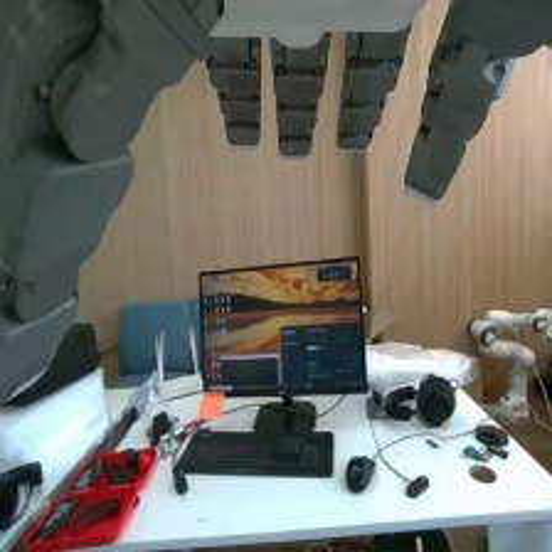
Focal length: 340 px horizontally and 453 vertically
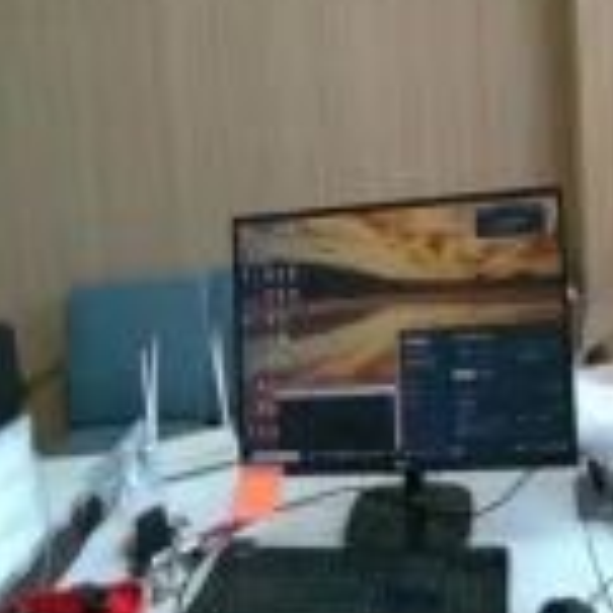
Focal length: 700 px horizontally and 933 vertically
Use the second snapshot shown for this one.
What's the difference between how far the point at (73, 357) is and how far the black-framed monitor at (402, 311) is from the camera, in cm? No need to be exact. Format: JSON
{"result_cm": 170}
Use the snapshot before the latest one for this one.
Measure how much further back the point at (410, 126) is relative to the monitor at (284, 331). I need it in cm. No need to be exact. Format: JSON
{"result_cm": 140}
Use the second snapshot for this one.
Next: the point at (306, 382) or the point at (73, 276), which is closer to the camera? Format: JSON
{"result": "point at (306, 382)"}
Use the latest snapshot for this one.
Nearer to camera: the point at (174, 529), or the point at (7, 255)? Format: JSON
{"result": "point at (174, 529)"}
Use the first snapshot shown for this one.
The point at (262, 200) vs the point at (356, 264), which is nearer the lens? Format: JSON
{"result": "point at (356, 264)"}
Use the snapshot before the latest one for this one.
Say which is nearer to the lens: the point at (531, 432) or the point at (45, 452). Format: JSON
{"result": "point at (45, 452)"}
